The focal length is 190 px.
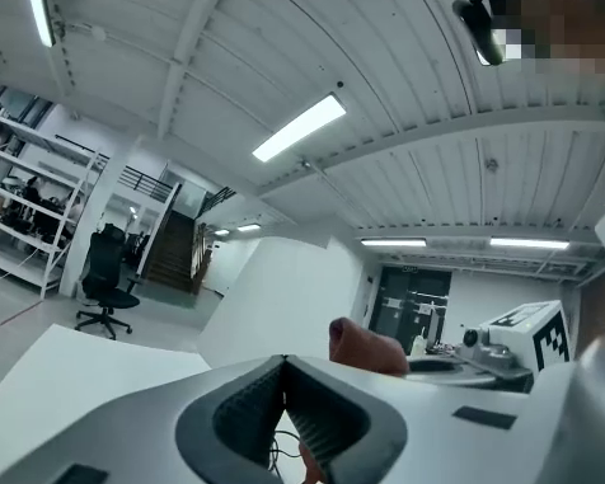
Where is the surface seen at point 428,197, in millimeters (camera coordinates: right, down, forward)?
(1811, -663, 2537)

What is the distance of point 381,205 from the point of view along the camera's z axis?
311.9 centimetres

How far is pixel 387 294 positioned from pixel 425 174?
3315 millimetres

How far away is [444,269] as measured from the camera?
13.051ft

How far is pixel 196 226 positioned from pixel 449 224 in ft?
18.404

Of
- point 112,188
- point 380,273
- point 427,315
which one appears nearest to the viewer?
point 112,188

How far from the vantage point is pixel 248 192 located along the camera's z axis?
11.557 ft

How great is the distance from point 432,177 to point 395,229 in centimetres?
149.8

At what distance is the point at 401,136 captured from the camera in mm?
1779

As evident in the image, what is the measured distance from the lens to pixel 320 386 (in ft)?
0.248

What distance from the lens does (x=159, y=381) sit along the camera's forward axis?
33.9 centimetres

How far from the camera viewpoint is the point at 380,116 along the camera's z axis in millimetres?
1710

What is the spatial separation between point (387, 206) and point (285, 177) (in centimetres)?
173.4

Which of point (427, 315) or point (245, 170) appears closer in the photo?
point (245, 170)

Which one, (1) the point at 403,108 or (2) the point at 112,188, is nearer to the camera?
(1) the point at 403,108

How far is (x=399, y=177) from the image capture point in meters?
2.413

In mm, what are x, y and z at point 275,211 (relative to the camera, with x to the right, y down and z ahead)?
(-566, -649, 4003)

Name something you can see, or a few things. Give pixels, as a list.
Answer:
- black cable (282, 450)
